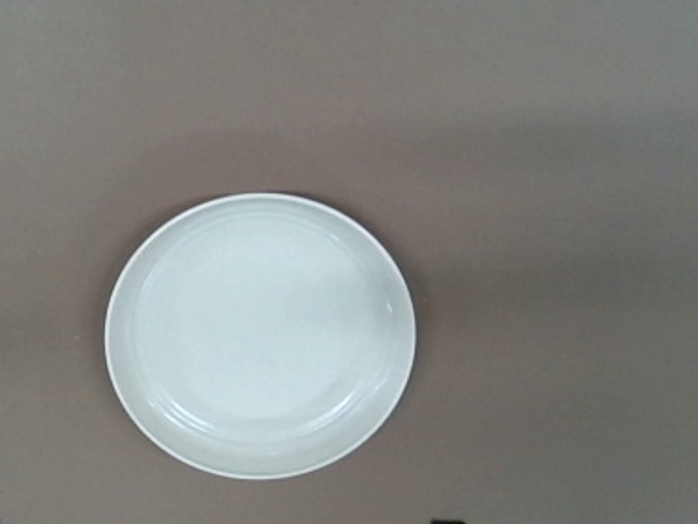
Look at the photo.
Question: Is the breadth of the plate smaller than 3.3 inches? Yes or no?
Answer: no

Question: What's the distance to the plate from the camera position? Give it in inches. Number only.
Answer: 18.8

